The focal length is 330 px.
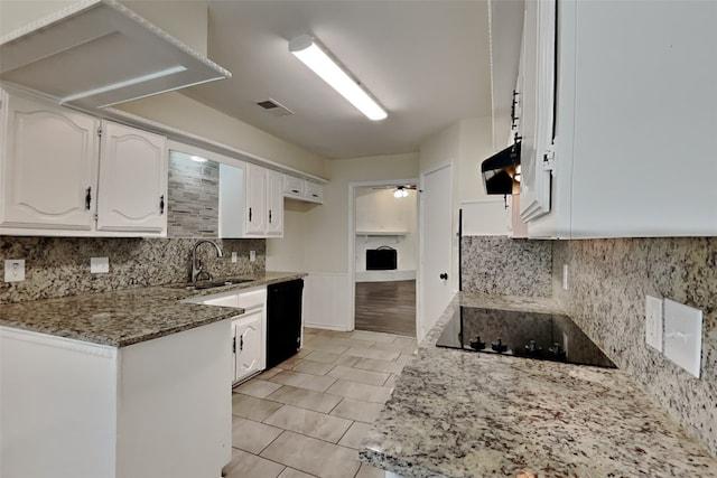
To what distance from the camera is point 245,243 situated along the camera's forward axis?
3824mm

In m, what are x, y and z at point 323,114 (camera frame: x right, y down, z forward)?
(-0.35, -1.25, 3.32)

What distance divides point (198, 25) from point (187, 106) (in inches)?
55.4

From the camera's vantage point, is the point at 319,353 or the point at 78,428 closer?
the point at 78,428

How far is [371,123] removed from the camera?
3.59 meters

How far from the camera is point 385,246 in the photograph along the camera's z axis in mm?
10336

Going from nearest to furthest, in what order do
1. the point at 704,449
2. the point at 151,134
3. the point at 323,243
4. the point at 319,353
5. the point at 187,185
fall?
1. the point at 704,449
2. the point at 151,134
3. the point at 187,185
4. the point at 319,353
5. the point at 323,243

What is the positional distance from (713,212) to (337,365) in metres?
3.49

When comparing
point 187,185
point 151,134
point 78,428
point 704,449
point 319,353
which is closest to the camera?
point 704,449

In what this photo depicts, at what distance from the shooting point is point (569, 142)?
48 cm

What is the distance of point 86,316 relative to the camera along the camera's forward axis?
165 cm

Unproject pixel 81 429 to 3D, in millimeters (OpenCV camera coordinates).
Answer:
(-1166, 801, 1387)

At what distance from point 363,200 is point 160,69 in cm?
809

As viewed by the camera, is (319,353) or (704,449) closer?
(704,449)

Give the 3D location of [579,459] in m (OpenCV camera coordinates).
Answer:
(0.41, 0.40, 0.60)

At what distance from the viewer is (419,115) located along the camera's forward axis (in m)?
3.37

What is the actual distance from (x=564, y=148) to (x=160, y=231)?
2.61 meters

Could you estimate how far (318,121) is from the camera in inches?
138

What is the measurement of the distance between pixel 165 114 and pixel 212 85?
46 cm

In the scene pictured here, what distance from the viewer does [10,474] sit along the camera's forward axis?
1514 mm

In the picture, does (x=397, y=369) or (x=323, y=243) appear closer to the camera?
(x=397, y=369)

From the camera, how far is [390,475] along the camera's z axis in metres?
0.65

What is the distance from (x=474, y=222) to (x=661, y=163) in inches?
90.0
